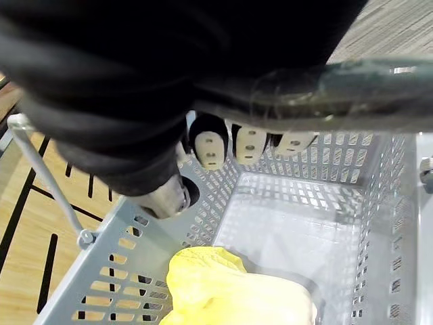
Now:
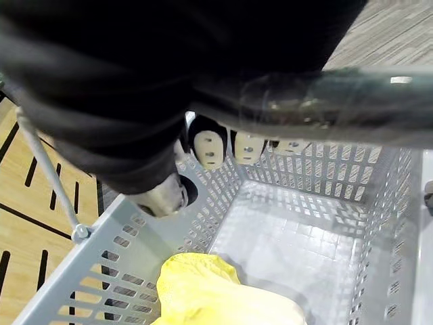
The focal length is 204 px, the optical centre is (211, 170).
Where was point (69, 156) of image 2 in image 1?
on the gripper
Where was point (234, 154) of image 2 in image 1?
on the gripper
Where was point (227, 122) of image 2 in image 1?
on the gripper
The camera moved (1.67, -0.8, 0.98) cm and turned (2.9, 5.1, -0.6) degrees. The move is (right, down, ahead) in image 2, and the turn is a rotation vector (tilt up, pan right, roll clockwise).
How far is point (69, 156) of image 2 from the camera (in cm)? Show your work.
Match in image 1: it moves with the camera, so can't triangulate
Depth by eye: about 6.4 cm
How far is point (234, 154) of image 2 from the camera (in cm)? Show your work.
Match in image 1: it moves with the camera, so can't triangulate
Depth by eye: about 10.7 cm
